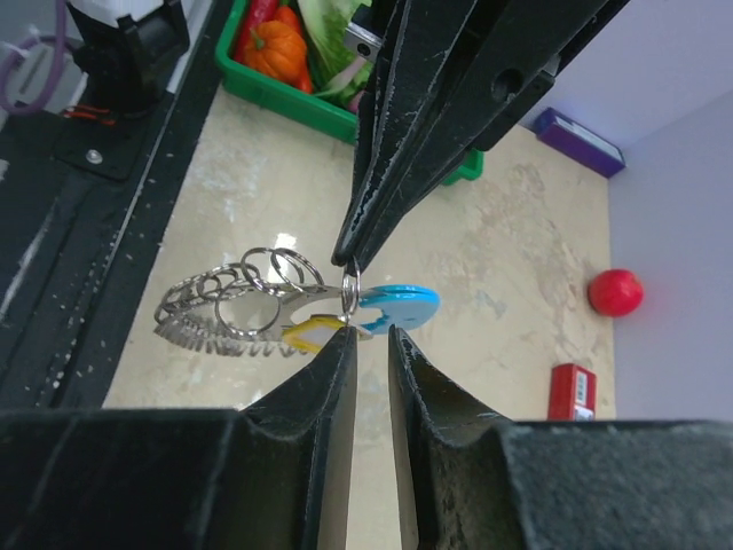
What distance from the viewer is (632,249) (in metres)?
0.779

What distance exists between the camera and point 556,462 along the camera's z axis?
32 millimetres

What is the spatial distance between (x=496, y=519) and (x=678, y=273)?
2.650ft

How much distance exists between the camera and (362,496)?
0.503m

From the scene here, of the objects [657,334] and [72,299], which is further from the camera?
[657,334]

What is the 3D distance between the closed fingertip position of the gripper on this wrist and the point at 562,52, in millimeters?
116

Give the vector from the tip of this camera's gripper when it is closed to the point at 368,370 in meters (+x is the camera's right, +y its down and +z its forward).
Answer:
(-0.008, 0.089, 0.396)

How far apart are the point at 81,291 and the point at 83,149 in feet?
0.489

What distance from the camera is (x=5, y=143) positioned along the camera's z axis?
1.416 ft

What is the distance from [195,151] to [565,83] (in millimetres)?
607

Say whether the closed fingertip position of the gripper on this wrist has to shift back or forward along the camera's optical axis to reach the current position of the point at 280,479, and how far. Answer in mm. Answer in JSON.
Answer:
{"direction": "back", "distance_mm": 102}

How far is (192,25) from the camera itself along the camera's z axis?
0.564 meters

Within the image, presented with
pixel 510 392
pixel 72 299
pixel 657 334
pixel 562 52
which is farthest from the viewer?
pixel 657 334

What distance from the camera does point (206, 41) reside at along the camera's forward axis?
1.864 ft

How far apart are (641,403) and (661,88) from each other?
50.8 centimetres

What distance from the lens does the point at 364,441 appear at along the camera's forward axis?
0.521m

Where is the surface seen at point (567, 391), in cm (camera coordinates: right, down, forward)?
(27.3, 15.5, 63.7)

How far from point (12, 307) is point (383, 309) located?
1.293 feet

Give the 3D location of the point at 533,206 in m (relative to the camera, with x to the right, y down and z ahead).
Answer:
(0.265, -0.126, 0.756)

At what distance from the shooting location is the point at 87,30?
379mm

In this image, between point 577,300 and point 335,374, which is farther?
point 577,300

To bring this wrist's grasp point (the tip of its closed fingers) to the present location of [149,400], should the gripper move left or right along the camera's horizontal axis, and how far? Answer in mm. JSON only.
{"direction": "left", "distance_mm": 220}

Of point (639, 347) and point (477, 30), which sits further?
point (639, 347)

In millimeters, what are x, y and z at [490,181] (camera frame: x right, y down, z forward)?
(186, -162, 725)

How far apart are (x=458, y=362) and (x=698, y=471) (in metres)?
0.591

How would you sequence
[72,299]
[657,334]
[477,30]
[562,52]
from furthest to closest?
[657,334] > [72,299] > [562,52] > [477,30]

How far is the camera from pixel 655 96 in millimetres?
744
